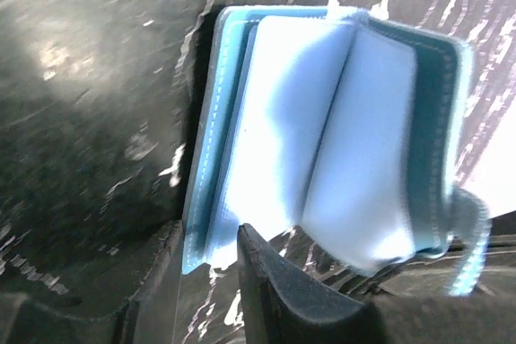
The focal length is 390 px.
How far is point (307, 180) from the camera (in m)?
0.18
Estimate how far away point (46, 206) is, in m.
0.11
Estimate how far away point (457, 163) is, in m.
0.47
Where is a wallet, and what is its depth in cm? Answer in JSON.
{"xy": [337, 93], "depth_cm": 15.6}
